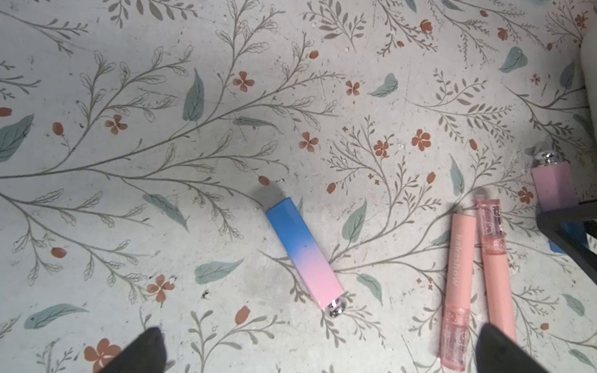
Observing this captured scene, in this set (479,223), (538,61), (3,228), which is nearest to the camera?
(3,228)

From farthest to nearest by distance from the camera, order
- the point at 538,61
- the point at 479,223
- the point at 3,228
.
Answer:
the point at 538,61
the point at 479,223
the point at 3,228

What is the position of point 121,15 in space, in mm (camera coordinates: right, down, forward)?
(-120, -110, 214)

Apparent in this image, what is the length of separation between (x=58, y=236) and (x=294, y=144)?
15.5cm

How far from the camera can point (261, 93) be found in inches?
8.91

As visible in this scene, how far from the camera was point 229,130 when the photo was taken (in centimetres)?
22.1

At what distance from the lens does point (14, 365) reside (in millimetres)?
195

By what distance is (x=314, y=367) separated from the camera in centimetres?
22.0

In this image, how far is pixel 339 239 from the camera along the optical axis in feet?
0.750

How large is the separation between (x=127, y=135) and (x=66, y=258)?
0.078 metres

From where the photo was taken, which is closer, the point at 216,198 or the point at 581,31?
the point at 216,198

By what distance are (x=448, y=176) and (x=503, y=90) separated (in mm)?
93

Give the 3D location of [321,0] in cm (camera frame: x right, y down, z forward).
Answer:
(1.9, -13.8, 23.8)

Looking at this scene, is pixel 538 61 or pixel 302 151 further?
pixel 538 61

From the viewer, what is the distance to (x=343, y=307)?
0.213 metres

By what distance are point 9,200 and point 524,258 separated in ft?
1.199

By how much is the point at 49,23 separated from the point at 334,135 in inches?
7.89

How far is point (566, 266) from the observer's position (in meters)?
0.258

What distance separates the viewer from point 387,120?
0.241m

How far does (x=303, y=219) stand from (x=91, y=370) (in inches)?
5.87

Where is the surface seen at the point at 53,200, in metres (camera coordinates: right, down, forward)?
(-0.149, 0.007, 0.202)

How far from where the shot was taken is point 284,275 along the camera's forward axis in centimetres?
22.1

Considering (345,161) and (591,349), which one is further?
(591,349)
